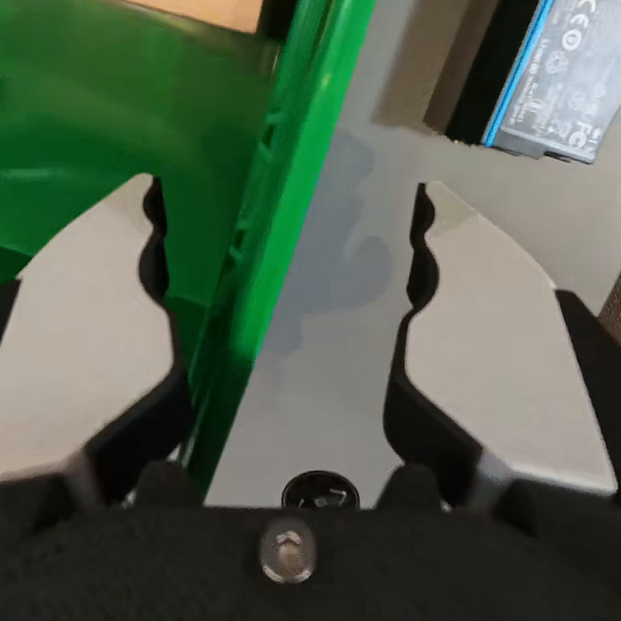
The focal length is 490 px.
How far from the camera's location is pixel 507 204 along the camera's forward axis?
0.177 metres

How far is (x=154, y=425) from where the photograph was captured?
0.244ft

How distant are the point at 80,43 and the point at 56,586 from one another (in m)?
0.158

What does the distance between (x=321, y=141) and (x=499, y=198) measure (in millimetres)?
116

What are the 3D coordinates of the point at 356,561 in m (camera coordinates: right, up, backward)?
(0.004, -0.024, -0.056)

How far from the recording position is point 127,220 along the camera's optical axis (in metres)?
0.104

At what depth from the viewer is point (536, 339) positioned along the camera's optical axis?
8.5 centimetres

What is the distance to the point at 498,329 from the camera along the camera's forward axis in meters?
0.086

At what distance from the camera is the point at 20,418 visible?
2.74 inches

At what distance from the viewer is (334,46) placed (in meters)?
0.073

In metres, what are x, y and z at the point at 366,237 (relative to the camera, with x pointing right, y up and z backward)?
(0.021, 0.029, -0.183)

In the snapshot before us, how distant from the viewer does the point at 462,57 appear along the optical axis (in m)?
0.152

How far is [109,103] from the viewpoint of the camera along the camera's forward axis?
0.518 feet

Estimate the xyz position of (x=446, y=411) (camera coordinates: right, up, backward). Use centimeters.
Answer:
(1.9, -1.3, -7.4)
